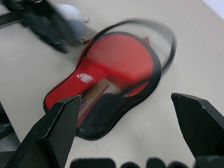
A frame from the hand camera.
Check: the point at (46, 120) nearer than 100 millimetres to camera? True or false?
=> true
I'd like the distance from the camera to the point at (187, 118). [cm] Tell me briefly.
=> The camera is separated from the point at (187, 118) by 8.3 centimetres.
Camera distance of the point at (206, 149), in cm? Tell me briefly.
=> Along the camera's viewing axis, the point at (206, 149) is 6.6 centimetres out.
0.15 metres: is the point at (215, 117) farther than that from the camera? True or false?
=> false
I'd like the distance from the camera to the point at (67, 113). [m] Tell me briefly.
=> The point at (67, 113) is at a depth of 0.077 metres.
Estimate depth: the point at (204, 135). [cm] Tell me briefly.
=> The camera is separated from the point at (204, 135) by 6.8 centimetres.
